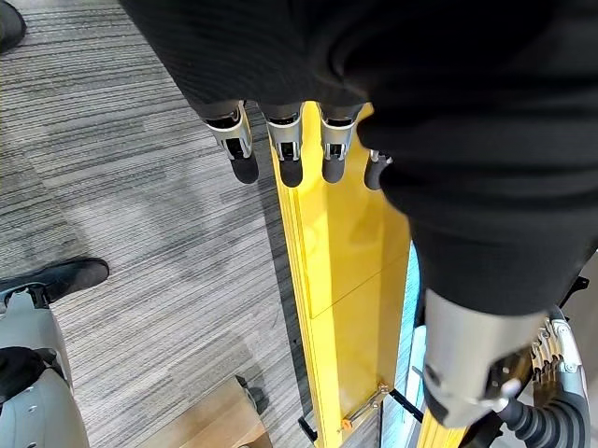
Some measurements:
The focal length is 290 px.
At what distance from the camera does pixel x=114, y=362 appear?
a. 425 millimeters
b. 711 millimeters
b.
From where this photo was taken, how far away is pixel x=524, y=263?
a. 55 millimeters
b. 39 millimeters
a.
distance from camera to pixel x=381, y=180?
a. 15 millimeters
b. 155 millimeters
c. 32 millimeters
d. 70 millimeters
d.
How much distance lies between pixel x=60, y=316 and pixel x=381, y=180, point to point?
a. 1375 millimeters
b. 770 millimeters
b.
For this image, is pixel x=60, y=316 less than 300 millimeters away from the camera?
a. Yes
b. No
b.
